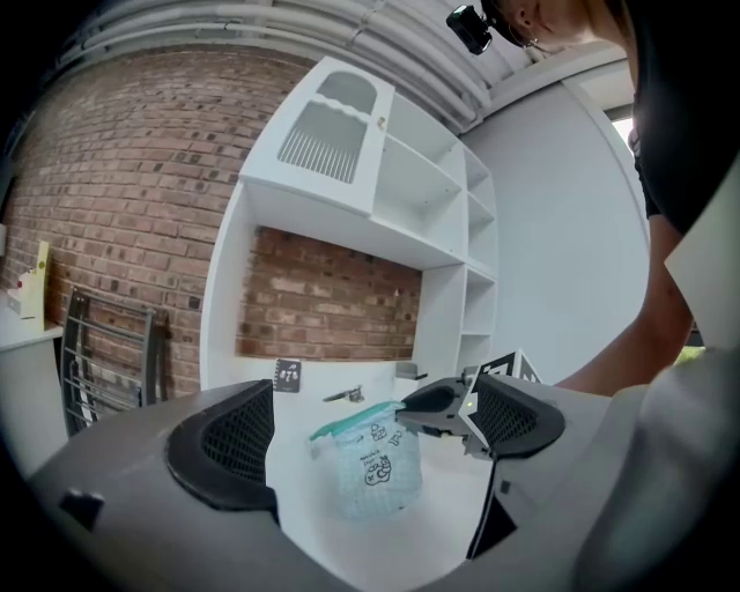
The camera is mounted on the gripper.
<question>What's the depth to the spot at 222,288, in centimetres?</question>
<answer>Roughly 30.1 centimetres from the viewpoint.</answer>
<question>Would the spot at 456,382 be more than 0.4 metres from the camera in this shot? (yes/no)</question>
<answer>No.</answer>
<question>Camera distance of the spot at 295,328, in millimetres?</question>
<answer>Depth: 607 millimetres.</answer>
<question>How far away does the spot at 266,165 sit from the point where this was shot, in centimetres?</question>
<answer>Looks like 27.8 centimetres.</answer>
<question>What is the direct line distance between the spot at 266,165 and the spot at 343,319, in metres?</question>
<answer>Straight line: 0.568 metres.</answer>
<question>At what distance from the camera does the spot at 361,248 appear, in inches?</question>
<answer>Roughly 24.6 inches.</answer>
